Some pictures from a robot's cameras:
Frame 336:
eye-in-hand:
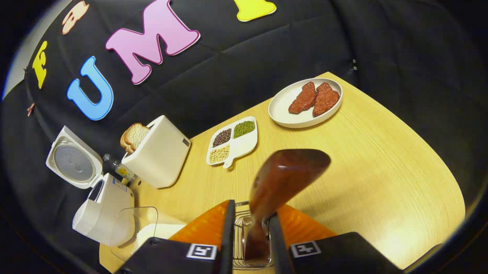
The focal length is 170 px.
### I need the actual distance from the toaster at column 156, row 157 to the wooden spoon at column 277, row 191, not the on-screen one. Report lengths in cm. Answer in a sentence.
distance from the toaster at column 156, row 157 to the wooden spoon at column 277, row 191 is roughly 43.8 cm

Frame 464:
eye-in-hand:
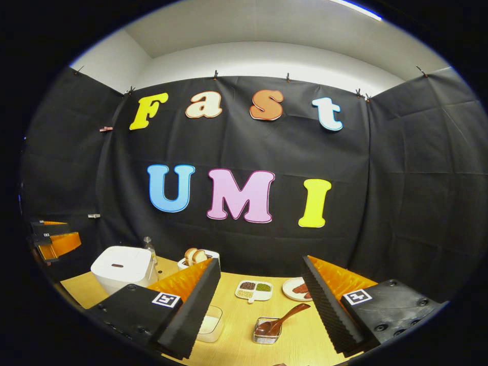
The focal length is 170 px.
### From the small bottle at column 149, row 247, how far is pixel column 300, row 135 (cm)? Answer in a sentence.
Going straight from the small bottle at column 149, row 247 to pixel column 300, row 135 covers 112.4 cm.

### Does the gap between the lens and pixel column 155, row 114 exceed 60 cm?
Yes

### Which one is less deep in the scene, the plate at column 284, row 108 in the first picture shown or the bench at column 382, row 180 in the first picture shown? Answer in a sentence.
Of the plate at column 284, row 108 in the first picture shown and the bench at column 382, row 180 in the first picture shown, nearest the camera position is the bench.

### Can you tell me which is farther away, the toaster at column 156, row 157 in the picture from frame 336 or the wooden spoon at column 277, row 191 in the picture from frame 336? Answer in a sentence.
Looking at the toaster at column 156, row 157 in the picture from frame 336 and the wooden spoon at column 277, row 191 in the picture from frame 336, the one further back is the toaster.

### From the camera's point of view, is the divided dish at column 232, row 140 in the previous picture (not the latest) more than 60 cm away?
No

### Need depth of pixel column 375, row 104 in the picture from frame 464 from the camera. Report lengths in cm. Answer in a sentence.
Pixel column 375, row 104 in the picture from frame 464 has a depth from the camera of 79.0 cm.

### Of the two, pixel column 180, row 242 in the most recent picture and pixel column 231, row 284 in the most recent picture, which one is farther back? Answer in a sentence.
For pixel column 180, row 242 in the most recent picture versus pixel column 231, row 284 in the most recent picture, the deeper object is pixel column 180, row 242 in the most recent picture.

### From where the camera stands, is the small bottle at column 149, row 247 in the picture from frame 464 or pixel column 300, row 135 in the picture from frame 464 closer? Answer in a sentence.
Out of the small bottle at column 149, row 247 in the picture from frame 464 and pixel column 300, row 135 in the picture from frame 464, closest to the camera is the small bottle at column 149, row 247 in the picture from frame 464.

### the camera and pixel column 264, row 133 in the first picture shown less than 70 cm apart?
Yes

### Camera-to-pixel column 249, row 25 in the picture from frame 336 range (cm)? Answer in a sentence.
Relative to the camera, pixel column 249, row 25 in the picture from frame 336 sits at a depth of 48.2 cm.

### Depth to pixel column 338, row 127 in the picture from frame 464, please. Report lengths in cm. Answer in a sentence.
From the lens, pixel column 338, row 127 in the picture from frame 464 is about 87.3 cm away.

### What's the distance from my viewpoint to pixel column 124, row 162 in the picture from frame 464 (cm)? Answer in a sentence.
From where the picture was taken, pixel column 124, row 162 in the picture from frame 464 is about 83.5 cm away.

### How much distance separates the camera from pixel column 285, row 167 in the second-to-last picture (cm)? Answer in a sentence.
From the lens, pixel column 285, row 167 in the second-to-last picture is about 7.3 cm away.

